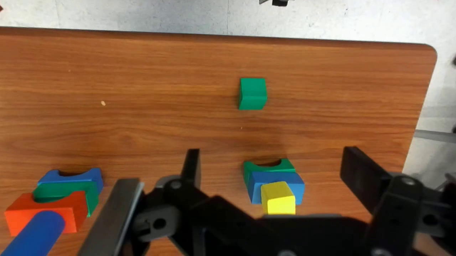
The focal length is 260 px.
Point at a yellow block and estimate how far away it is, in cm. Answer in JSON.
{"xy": [278, 198], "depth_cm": 27.7}
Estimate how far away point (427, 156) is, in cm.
149.1
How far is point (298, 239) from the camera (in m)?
0.085
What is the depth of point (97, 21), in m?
1.146
